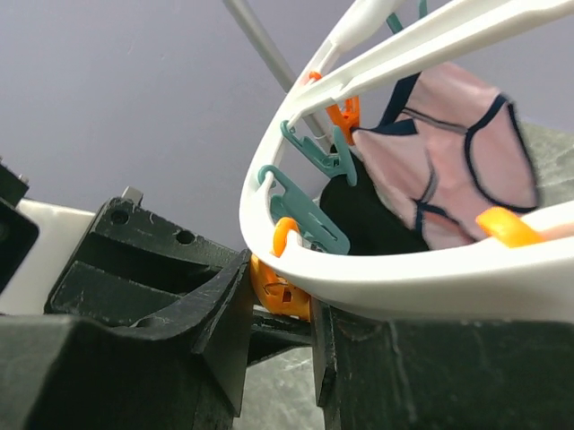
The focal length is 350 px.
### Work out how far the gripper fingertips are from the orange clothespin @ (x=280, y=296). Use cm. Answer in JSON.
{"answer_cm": 1.6}

